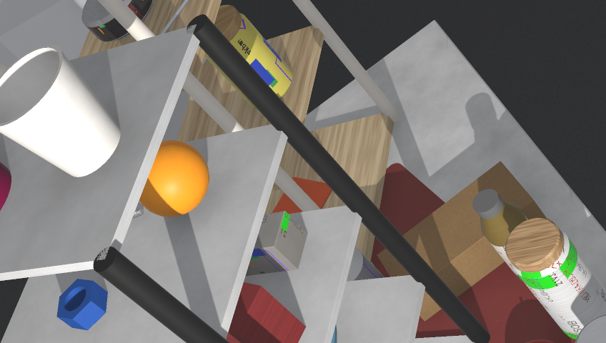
Input: I need to know which is nearer the camera, the cup at (58, 113) or the nut at (82, 304). Format: JSON
Output: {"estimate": "cup"}
Input: Report the depth value at the jar at (556, 274). Measure in cm. Format: JSON
Output: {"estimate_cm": 106.6}
Input: How far does the point at (419, 243) lie from the point of view of this shot in cm? Format: JSON
Output: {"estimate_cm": 129.0}
Input: Estimate depth: the point at (512, 270). Measure in cm. Format: JSON
Output: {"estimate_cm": 123.3}
Input: Find the distance between the point at (441, 273) and the jar at (556, 274). Measure in cm. Format: JSON
Output: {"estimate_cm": 20.6}
Input: How far does the camera sit from the point at (198, 327) in cm? Format: JSON
Output: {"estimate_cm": 82.7}
Input: Does the point at (138, 55) lie farther from the camera than the point at (441, 273)? Format: JSON
Output: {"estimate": false}
